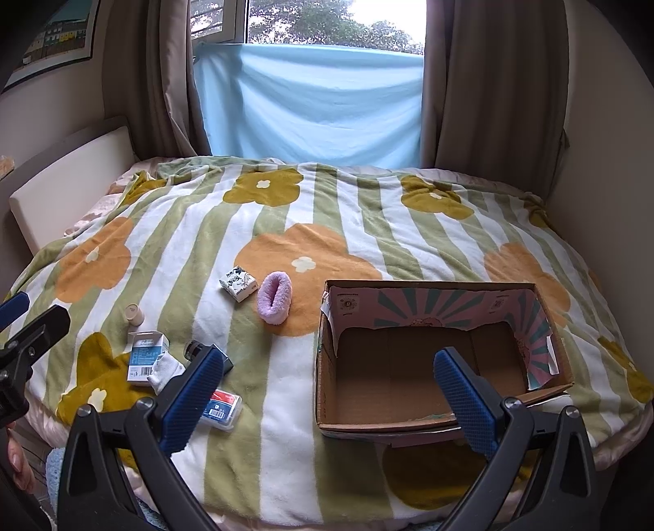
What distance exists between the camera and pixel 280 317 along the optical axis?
0.375 meters

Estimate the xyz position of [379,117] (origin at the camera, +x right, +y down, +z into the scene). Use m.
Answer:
(0.245, -0.748, 0.973)

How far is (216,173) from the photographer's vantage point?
813mm

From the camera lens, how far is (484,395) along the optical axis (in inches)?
2.75

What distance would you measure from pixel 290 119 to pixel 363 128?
34.7 cm

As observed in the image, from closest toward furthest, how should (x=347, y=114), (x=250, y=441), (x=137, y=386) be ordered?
(x=250, y=441) → (x=137, y=386) → (x=347, y=114)

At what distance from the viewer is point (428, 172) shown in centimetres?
89.8

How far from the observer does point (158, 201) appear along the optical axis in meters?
0.578

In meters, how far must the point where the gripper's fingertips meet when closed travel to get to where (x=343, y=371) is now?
0.211

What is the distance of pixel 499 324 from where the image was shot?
0.340m

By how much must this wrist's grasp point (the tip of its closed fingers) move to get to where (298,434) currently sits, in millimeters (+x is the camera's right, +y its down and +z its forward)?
(-36, 155, 136)

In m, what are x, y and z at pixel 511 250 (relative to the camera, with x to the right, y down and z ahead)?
(0.497, -0.076, 0.541)

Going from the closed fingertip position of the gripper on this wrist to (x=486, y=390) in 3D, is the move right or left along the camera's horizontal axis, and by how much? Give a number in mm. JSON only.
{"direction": "right", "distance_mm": 58}

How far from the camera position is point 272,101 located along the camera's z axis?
0.940 metres

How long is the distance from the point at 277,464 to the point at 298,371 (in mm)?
140

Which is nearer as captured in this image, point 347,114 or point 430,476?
point 430,476

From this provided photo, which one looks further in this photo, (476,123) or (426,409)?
(476,123)

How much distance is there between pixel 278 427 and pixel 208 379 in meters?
0.229

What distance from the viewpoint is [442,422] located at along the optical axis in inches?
7.07

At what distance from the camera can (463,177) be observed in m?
0.865

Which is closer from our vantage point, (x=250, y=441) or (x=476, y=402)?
(x=476, y=402)

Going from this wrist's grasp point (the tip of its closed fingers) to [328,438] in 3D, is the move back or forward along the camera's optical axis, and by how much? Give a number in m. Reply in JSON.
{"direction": "forward", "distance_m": 0.131}

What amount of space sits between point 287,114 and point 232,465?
1.257 metres

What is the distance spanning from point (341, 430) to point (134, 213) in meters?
0.716

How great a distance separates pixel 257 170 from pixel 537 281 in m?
0.961

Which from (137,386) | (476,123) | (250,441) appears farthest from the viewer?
(476,123)

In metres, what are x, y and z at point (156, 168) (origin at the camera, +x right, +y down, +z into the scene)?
(-0.714, -0.466, 0.803)
